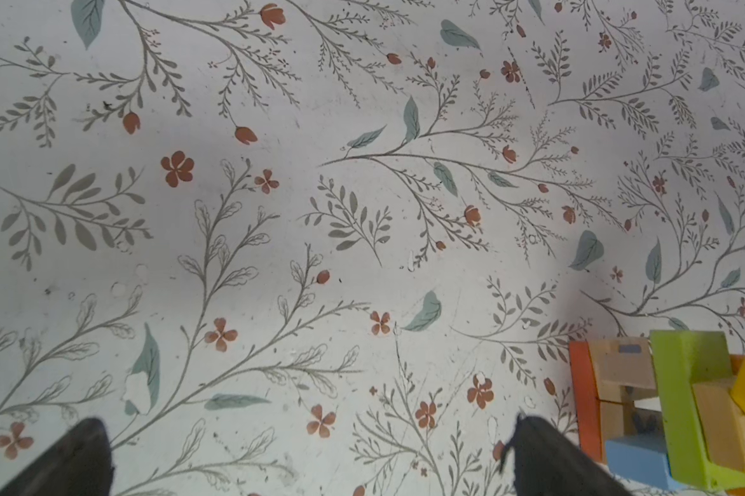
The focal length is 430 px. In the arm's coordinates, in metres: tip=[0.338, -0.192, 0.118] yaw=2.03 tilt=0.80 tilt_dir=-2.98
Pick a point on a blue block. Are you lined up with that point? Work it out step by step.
Blue block: pixel (634, 458)
Spot straight below the gripper: (240, 387)
Offset right in the picture ≈ 0.182 m
Offset up in the picture ≈ -0.033 m
Picture right, in the arm's axes = (cos(yaw), sin(yaw)) = (cos(2.03), sin(2.03)) = (-0.443, 0.896)
Picture up, in the arm's axes = (-sin(yaw), cos(yaw)) = (-0.896, -0.443)
Move = offset right × picture right + offset up × picture up = 0.182 × (-0.443, 0.896) + (-0.033) × (-0.896, -0.443) = (-0.051, 0.178) m
Goal = tip + move = (0.338, -0.192) + (-0.051, 0.178) = (0.287, -0.014) m
Distance to move = √((-0.051)² + 0.178²) = 0.185 m
Lined up (within 0.02 m)? 0.185 ≥ 0.02, so no
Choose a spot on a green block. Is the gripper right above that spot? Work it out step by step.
Green block: pixel (687, 401)
Spot straight below the gripper: (240, 387)
Offset right in the picture ≈ 0.185 m
Offset up in the picture ≈ -0.007 m
Picture right, in the arm's axes = (cos(yaw), sin(yaw)) = (cos(2.03), sin(2.03)) = (-0.443, 0.896)
Picture up, in the arm's axes = (-sin(yaw), cos(yaw)) = (-0.896, -0.443)
Move = offset right × picture right + offset up × picture up = 0.185 × (-0.443, 0.896) + (-0.007) × (-0.896, -0.443) = (-0.076, 0.169) m
Goal = tip + move = (0.338, -0.192) + (-0.076, 0.169) = (0.262, -0.023) m
Distance to move = √((-0.076)² + 0.169²) = 0.185 m
Lined up (within 0.02 m)? 0.185 ≥ 0.02, so no
